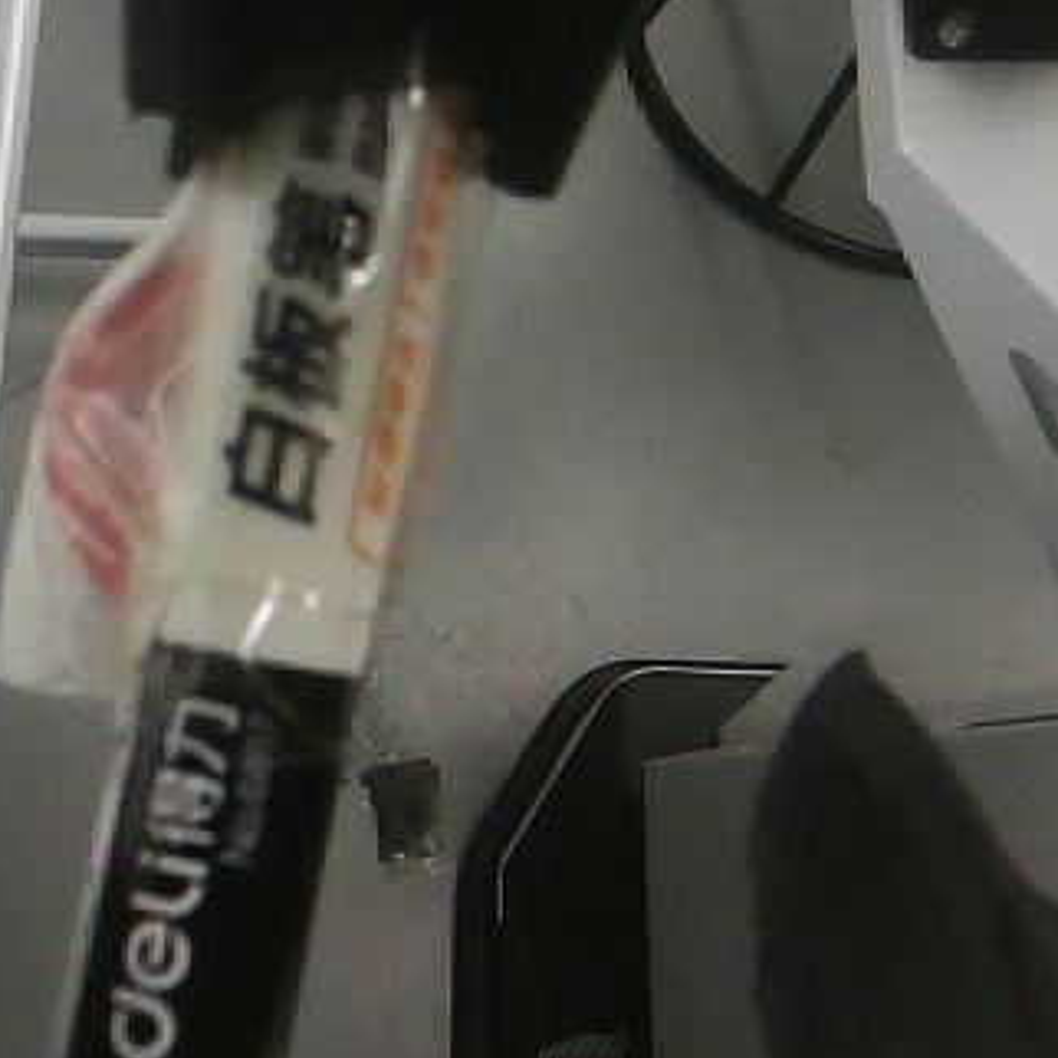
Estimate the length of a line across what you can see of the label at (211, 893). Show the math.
Actual span ≈ 1.3 cm
Endpoints: (107, 873), (310, 913)
Span in the image = √((310 − 107)² + (913 − 873)²) = 207 px
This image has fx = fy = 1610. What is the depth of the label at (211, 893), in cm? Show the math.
Distance from the camera = focal length × actual span ÷ span in the image = 1610 × 1.3 ÷ 207 = 10.1 cm
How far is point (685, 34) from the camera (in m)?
1.339
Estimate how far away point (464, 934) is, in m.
1.021
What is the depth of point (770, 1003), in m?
0.119
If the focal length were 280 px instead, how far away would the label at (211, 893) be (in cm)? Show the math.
Distance from the camera = focal length × actual span ÷ span in the image = 280 × 1.3 ÷ 207 = 1.8 cm
